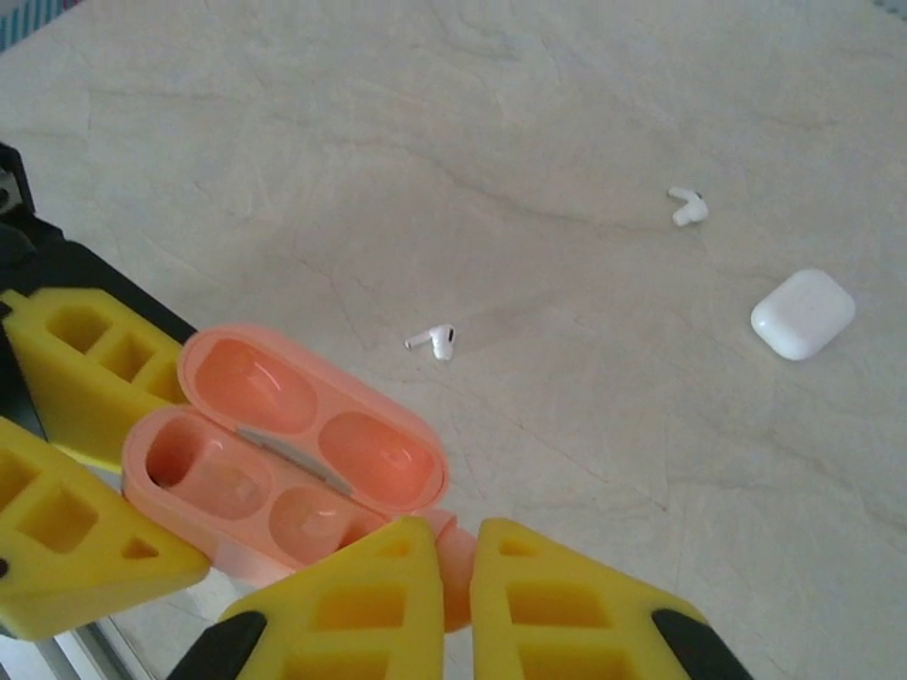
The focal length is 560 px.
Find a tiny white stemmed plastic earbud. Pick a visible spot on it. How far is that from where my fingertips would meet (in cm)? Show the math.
Where the fingertips would meet: at (455, 551), depth ≈ 9.3 cm
Tiny white stemmed plastic earbud: at (442, 336), depth ≈ 35.7 cm
Ahead = object depth - fingertip depth = 35.7 - 9.3 = 26.4 cm
Right of the fingertips ≈ -0.4 cm
Down from the fingertips ≈ -3.9 cm
Straight-line distance = sqrt(ahead^2 + right^2 + down^2) = sqrt(26.4^2 + (-0.4)^2 + (-3.9)^2) = 26.7 cm
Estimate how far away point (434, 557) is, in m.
0.077
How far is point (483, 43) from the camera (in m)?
0.451
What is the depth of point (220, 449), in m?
0.114
